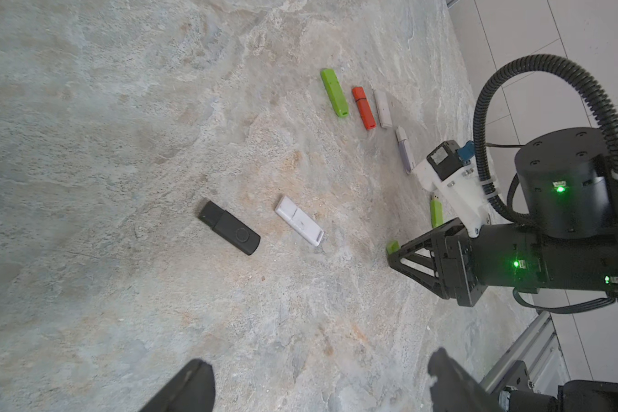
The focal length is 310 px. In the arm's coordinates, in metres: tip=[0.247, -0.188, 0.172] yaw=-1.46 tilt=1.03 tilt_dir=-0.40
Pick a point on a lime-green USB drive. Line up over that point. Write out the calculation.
Lime-green USB drive: at (332, 84)
Spot straight below the gripper: (178, 344)
Offset right in the picture ≈ 0.126 m
Offset up in the picture ≈ 0.262 m
Picture right, in the arm's axes = (cos(yaw), sin(yaw)) = (cos(-1.46), sin(-1.46)) = (0.111, -0.994)
Picture up, in the arm's axes = (-sin(yaw), cos(yaw)) = (0.994, 0.111)
Move = offset right · picture right + offset up · picture up = 0.126 · (0.111, -0.994) + 0.262 · (0.994, 0.111) = (0.274, -0.096) m
Target = tip + move = (0.247, -0.188) + (0.274, -0.096) = (0.521, -0.284) m
Length of the move = √(0.274² + (-0.096)²) = 0.290 m
Lined up before moving (within 0.02 m)? 0.290 ≥ 0.02, so no
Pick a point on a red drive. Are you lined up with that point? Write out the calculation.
Red drive: at (365, 111)
Spot straight below the gripper: (178, 344)
Offset right in the picture ≈ 0.183 m
Offset up in the picture ≈ 0.253 m
Picture right, in the arm's axes = (cos(yaw), sin(yaw)) = (cos(-1.46), sin(-1.46)) = (0.111, -0.994)
Picture up, in the arm's axes = (-sin(yaw), cos(yaw)) = (0.994, 0.111)
Move = offset right · picture right + offset up · picture up = 0.183 · (0.111, -0.994) + 0.253 · (0.994, 0.111) = (0.272, -0.154) m
Target = tip + move = (0.247, -0.188) + (0.272, -0.154) = (0.519, -0.342) m
Length of the move = √(0.272² + (-0.154)²) = 0.313 m
Lined up (within 0.02 m)? 0.313 ≥ 0.02, so no
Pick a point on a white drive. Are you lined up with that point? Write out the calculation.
White drive: at (289, 212)
Spot straight below the gripper: (178, 344)
Offset right in the picture ≈ 0.078 m
Offset up in the picture ≈ 0.103 m
Picture right, in the arm's axes = (cos(yaw), sin(yaw)) = (cos(-1.46), sin(-1.46)) = (0.111, -0.994)
Picture up, in the arm's axes = (-sin(yaw), cos(yaw)) = (0.994, 0.111)
Move = offset right · picture right + offset up · picture up = 0.078 · (0.111, -0.994) + 0.103 · (0.994, 0.111) = (0.111, -0.066) m
Target = tip + move = (0.247, -0.188) + (0.111, -0.066) = (0.358, -0.254) m
Length of the move = √(0.111² + (-0.066)²) = 0.129 m
Lined up (within 0.02 m)? 0.129 ≥ 0.02, so no
